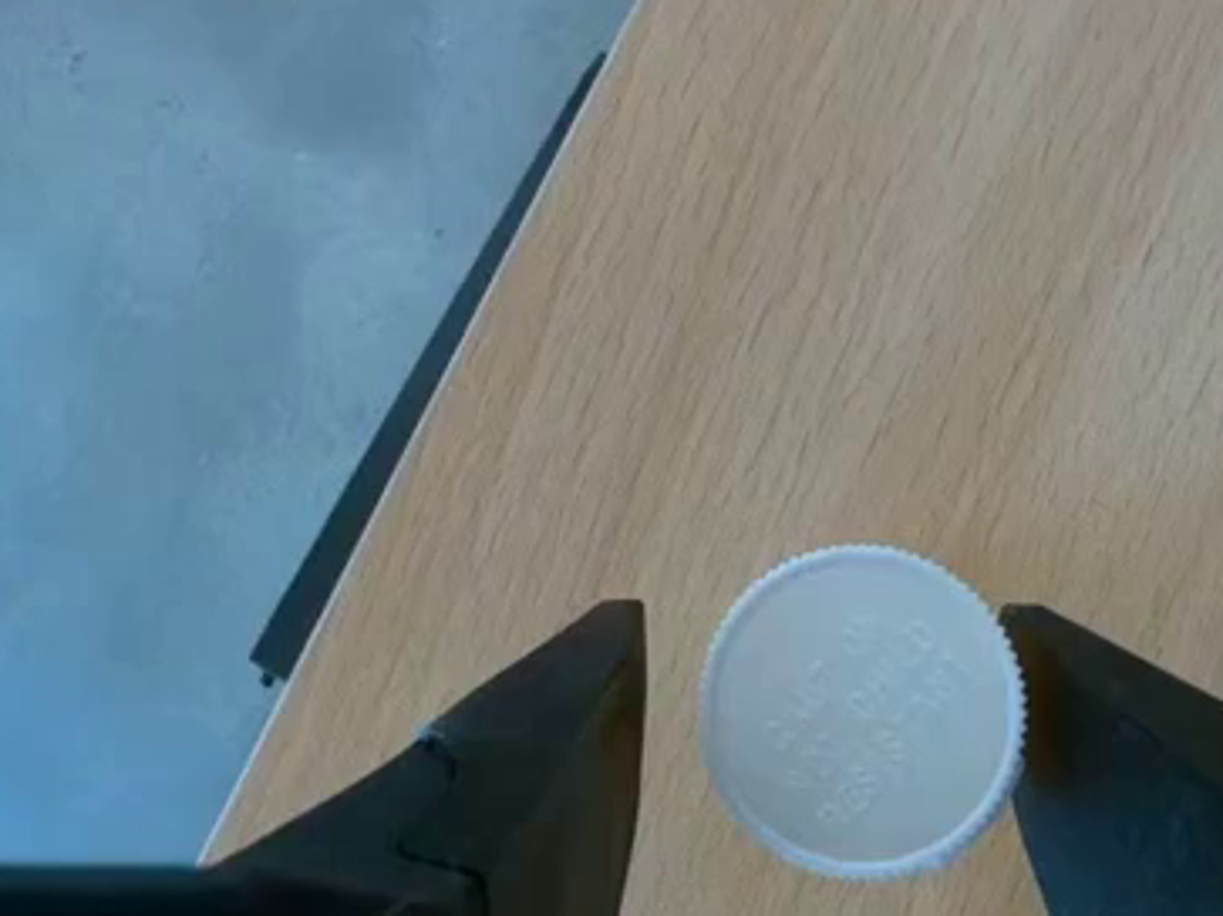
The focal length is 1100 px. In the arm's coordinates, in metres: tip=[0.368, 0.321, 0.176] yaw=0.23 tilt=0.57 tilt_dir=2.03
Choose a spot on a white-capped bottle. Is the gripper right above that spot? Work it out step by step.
White-capped bottle: at (860, 708)
Spot straight below the gripper: (842, 657)
Error right in the image: about 0.003 m
Error up in the image: about -0.005 m
Image right, in the arm's axes = (cos(yaw), sin(yaw)) = (cos(0.23), sin(0.23)) = (0.974, 0.228)
Image up, in the arm's axes = (-sin(yaw), cos(yaw)) = (-0.228, 0.974)
Move = error right * image right + error up * image up = 0.003 * (0.974, 0.228) + (-0.005) * (-0.228, 0.974) = (0.004, -0.004) m
New position = tip + move = (0.368, 0.321) + (0.004, -0.004) = (0.372, 0.317) m
Length of the move = sqrt(0.004^2 + (-0.004)^2) = 0.006 m
Lined up (within 0.02 m)? 0.006 < 0.02, so yes
